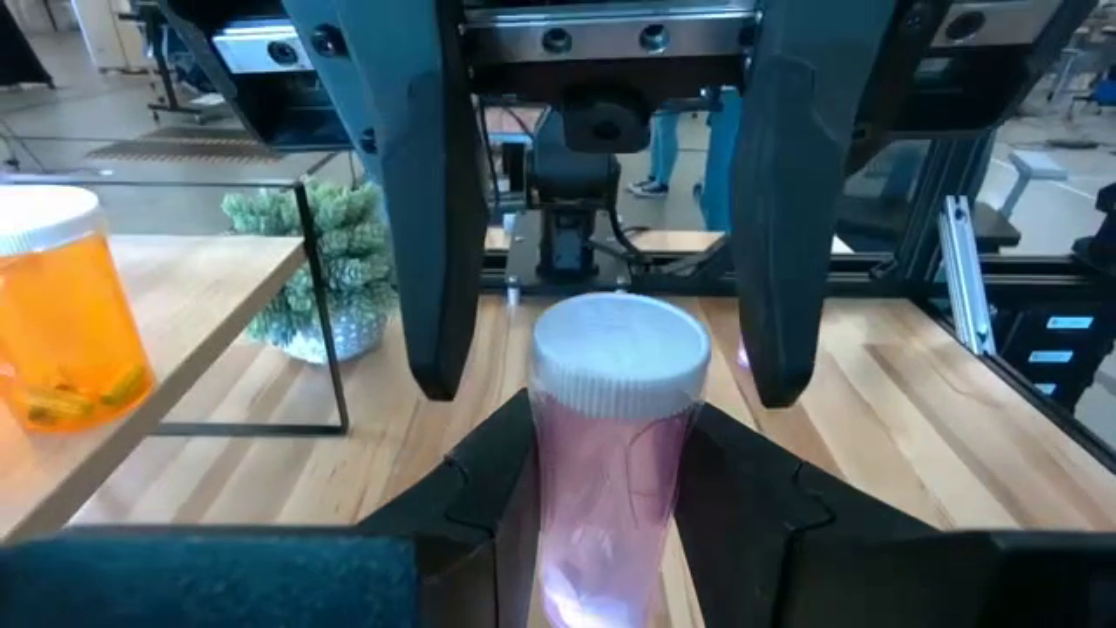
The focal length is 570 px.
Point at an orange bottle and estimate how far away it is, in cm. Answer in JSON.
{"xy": [75, 368], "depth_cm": 17.9}
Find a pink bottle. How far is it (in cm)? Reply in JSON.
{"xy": [621, 348], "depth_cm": 9.0}
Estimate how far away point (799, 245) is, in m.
0.088
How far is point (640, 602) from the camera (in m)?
0.105
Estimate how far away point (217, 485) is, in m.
0.355
